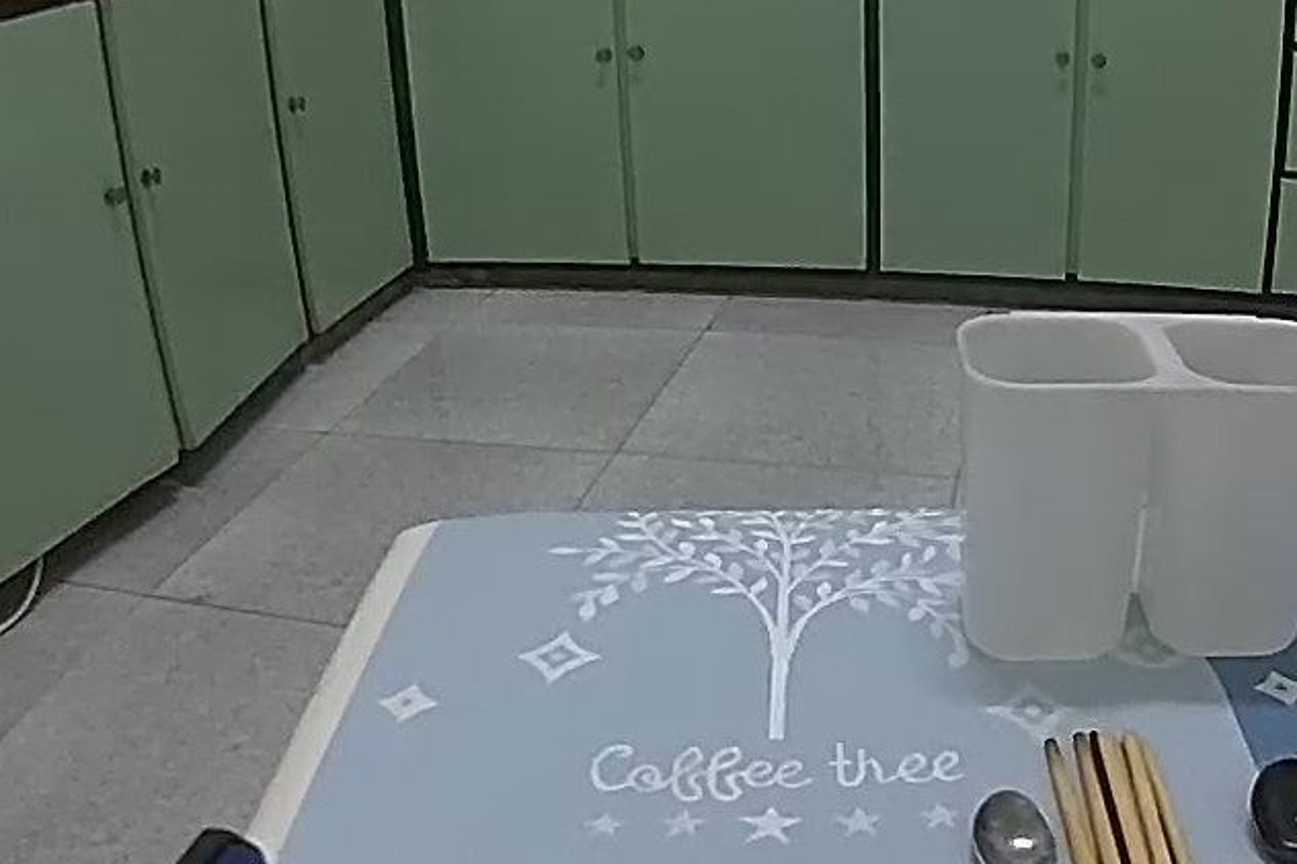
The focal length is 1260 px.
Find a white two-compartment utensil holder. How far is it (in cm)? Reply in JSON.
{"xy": [1123, 450], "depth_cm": 45.1}
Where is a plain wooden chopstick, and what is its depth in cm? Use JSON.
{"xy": [1068, 793], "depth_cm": 42.5}
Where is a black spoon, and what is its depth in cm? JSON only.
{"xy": [1295, 801], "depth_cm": 39.3}
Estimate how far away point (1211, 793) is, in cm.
42.3
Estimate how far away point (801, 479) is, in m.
1.757
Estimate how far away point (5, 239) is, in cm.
136.2
